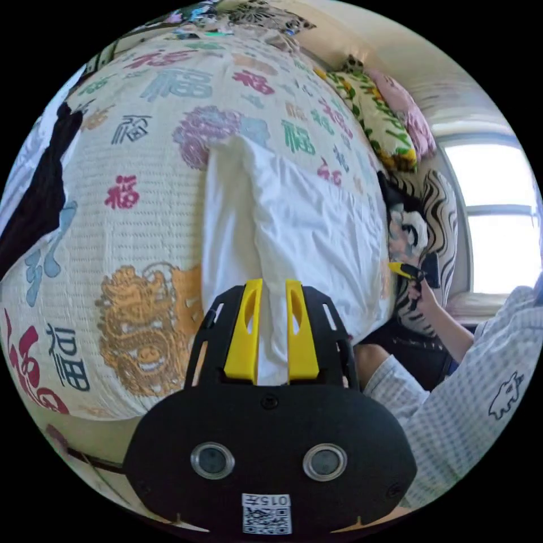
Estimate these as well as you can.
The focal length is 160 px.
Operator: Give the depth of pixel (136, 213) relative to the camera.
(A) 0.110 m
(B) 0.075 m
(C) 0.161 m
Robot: (C) 0.161 m
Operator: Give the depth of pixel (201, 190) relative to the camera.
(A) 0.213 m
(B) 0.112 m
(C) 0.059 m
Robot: (A) 0.213 m
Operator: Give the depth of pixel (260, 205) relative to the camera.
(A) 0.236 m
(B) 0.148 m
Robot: (A) 0.236 m
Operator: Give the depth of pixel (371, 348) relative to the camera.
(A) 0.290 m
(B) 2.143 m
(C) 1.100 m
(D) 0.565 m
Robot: (D) 0.565 m
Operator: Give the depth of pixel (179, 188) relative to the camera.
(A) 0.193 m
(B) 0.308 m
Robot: (A) 0.193 m
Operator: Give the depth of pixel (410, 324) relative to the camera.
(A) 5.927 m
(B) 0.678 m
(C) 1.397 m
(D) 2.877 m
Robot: (B) 0.678 m
